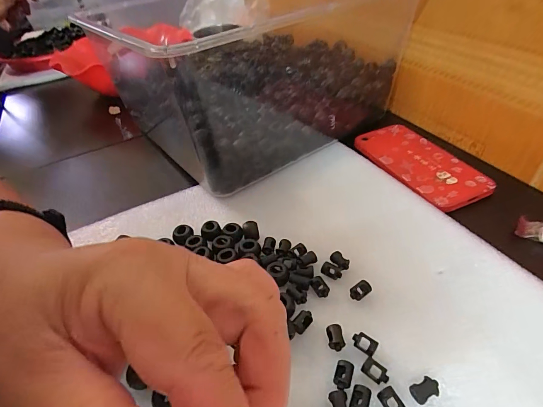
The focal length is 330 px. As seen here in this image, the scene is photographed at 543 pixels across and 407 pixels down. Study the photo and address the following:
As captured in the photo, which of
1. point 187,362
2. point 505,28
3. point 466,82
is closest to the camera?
point 187,362

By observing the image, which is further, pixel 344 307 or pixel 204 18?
pixel 204 18

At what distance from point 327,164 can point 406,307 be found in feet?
0.574

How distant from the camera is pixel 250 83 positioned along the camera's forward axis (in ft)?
1.349

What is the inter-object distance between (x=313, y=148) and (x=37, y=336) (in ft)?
1.019

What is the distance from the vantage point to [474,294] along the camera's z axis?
0.736ft

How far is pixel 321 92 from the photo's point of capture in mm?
404

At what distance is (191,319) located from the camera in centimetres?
9.6

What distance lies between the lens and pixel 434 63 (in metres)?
0.367

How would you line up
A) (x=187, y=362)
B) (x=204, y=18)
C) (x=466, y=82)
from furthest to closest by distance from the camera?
(x=204, y=18)
(x=466, y=82)
(x=187, y=362)

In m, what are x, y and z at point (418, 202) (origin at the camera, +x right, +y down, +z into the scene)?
(0.133, -0.001, 0.298)

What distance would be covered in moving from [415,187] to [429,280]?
10.6cm

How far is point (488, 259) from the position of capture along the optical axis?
24.4 cm

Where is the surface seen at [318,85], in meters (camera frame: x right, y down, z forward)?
(0.060, -0.151, 0.421)

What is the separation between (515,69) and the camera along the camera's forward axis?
0.295m

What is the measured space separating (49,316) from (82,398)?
27 millimetres

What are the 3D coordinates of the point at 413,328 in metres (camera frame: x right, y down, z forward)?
(0.092, 0.081, 0.213)

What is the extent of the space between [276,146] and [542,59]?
0.776 feet

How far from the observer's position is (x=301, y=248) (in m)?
0.258

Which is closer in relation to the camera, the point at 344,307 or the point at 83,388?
the point at 83,388

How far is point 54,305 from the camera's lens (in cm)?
10.1

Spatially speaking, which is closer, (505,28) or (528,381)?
(528,381)

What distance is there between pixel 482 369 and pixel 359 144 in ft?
0.837
